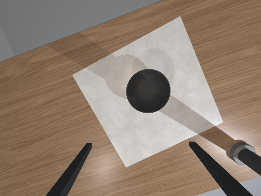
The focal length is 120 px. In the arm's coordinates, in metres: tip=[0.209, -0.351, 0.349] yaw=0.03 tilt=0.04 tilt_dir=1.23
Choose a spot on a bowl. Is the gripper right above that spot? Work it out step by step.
Bowl: at (148, 91)
Going straight down, the gripper lands at: (133, 98)
Gap right in the picture: about 0.058 m
Gap up in the picture: about 0.024 m
Picture right, in the arm's axes = (cos(yaw), sin(yaw)) = (cos(0.03), sin(0.03)) = (1.000, 0.030)
Picture up, in the arm's axes = (-sin(yaw), cos(yaw)) = (-0.030, 1.000)
Move = gap right * picture right + gap up * picture up = 0.058 * (1.000, 0.030) + 0.024 * (-0.030, 1.000) = (0.057, 0.026) m
Goal = tip + move = (0.209, -0.351) + (0.057, 0.026) = (0.266, -0.325) m
Distance to move = sqrt(0.057^2 + 0.026^2) = 0.063 m
Lined up (within 0.02 m)? 0.063 >= 0.02, so no
